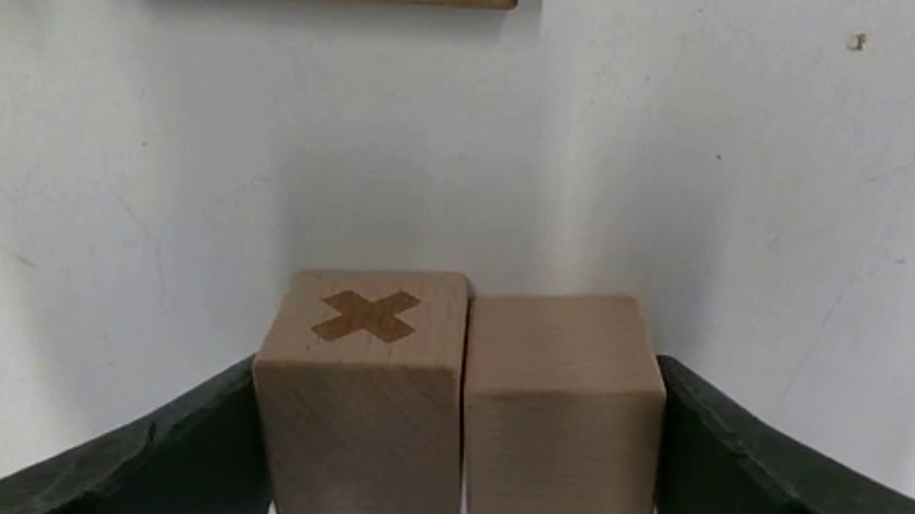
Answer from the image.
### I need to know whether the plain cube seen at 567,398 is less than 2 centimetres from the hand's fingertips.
no

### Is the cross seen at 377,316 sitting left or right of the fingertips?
left

